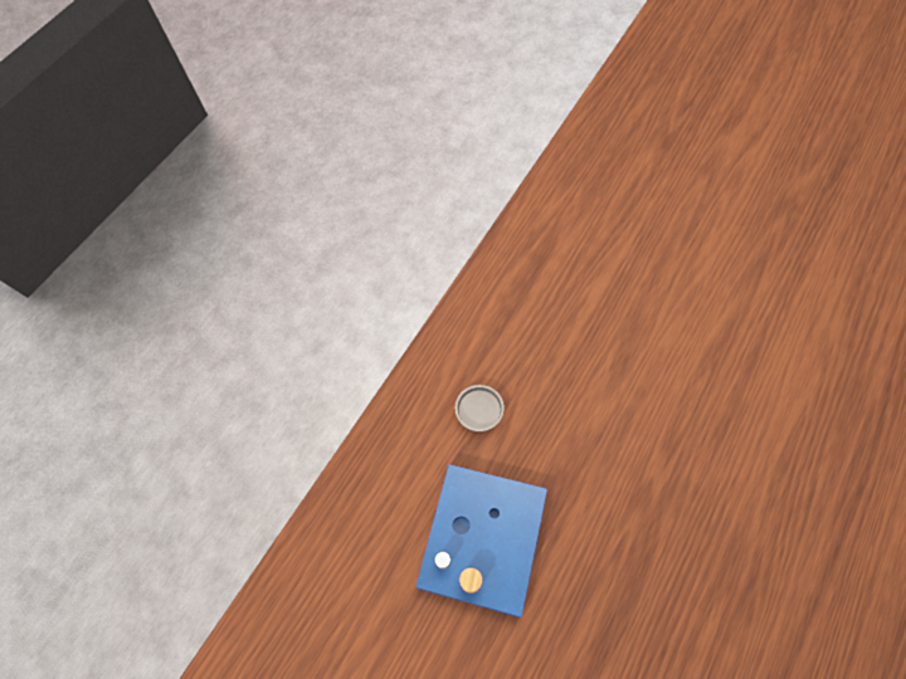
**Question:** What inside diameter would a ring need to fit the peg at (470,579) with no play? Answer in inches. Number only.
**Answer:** 1

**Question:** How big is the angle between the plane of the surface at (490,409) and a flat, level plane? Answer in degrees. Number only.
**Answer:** 0

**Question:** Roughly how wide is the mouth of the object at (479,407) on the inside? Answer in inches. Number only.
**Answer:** 2

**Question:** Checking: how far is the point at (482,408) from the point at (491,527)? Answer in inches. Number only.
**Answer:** 6

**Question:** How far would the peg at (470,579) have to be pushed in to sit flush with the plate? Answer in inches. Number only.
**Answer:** 1

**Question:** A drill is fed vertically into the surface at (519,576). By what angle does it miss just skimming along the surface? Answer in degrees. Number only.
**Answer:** 90

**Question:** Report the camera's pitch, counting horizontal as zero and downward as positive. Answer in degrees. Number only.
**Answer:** 65

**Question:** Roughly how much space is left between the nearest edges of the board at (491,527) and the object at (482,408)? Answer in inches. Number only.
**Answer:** 2

